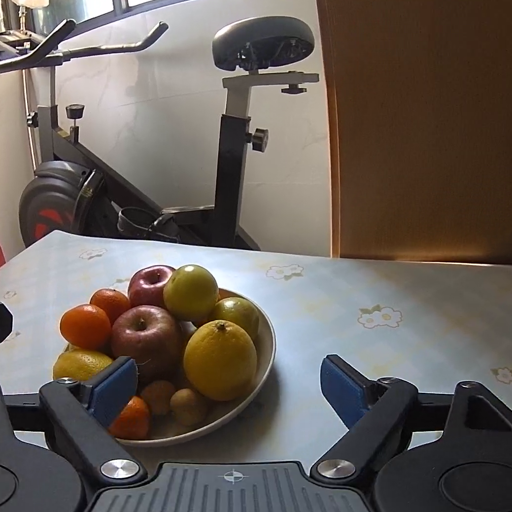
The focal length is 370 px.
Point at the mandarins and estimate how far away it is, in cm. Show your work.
Pixel: (85, 325)
Opposite edges: (79, 348), (92, 304)
Size in the image = sqrt((92 - 79)**2 + (348 - 304)**2) = 46 px
True size ~ 3.6 cm
Distance from the camera = focal length * true size / size in the image = 370 * 3.6 / 46 = 29.0 cm
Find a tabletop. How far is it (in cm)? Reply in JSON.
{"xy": [419, 350], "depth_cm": 29.5}
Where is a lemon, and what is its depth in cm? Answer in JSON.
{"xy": [220, 358], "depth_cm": 25.2}
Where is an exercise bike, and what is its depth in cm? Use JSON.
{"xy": [116, 186], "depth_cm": 94.8}
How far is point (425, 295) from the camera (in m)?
0.360
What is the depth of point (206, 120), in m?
1.062
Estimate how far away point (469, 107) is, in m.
0.326
